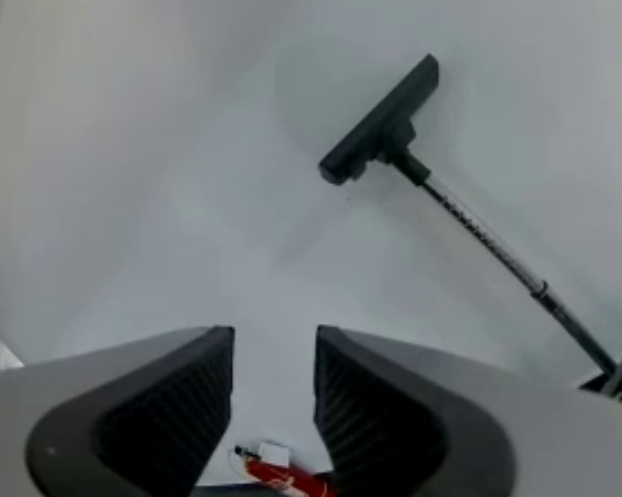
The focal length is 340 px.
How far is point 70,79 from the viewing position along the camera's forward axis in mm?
668

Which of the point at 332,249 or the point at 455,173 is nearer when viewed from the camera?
the point at 455,173

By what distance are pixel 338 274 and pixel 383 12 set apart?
567 mm

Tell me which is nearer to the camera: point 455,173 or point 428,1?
point 428,1

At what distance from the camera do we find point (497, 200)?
2.071ft

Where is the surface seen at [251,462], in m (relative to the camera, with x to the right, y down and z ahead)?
(-0.243, 0.972, 1.454)

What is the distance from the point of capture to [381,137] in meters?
0.498

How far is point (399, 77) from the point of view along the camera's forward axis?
0.540 meters

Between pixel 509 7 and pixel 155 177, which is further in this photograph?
pixel 155 177

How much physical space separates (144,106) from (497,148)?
29.85 inches

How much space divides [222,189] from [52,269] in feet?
3.108

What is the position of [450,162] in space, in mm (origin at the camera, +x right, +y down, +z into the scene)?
(269, -154, 609)

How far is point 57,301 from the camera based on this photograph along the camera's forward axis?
50.07 inches

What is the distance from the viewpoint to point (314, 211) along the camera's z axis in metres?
0.732

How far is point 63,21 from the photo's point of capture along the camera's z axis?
22.76 inches

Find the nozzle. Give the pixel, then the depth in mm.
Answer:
(377, 119), 475 mm

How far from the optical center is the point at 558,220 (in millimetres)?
628

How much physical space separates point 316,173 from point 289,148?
0.247 ft
